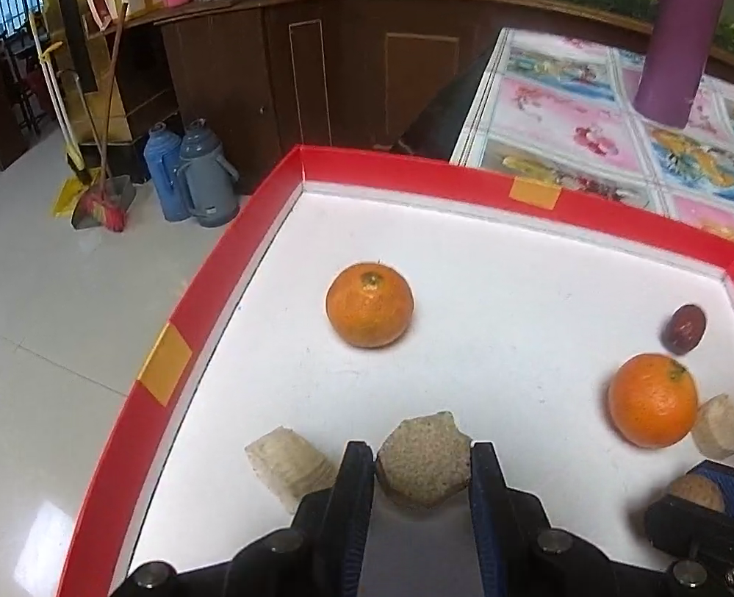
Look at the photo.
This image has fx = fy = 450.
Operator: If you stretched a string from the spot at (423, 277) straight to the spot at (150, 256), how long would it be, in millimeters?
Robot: 1533 millimeters
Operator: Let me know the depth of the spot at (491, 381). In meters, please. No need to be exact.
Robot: 0.16 meters
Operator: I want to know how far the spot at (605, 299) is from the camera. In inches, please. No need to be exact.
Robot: 8 inches
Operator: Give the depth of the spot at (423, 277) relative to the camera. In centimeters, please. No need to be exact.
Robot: 20 centimeters
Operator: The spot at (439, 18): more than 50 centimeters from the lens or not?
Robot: Yes
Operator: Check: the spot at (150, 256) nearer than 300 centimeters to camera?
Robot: Yes
